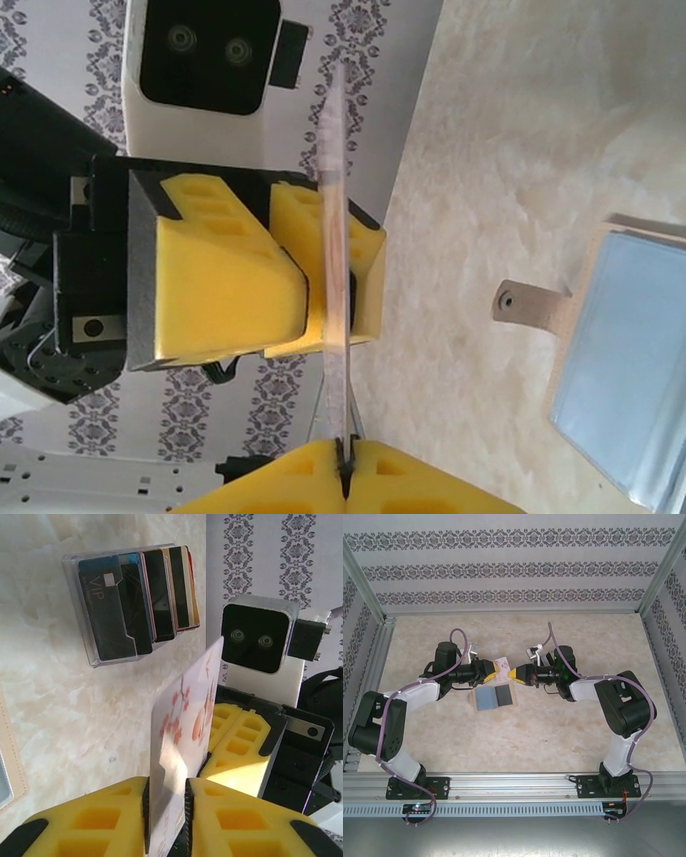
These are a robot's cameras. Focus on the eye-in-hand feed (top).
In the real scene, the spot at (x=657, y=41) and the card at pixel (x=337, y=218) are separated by 23 centimetres, point to point.
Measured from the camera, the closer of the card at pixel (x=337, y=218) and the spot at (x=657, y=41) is the card at pixel (x=337, y=218).
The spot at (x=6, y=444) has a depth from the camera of 41 centimetres.
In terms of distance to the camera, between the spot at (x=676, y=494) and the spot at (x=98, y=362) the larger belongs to the spot at (x=98, y=362).
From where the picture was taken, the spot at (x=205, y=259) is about 11 centimetres away.
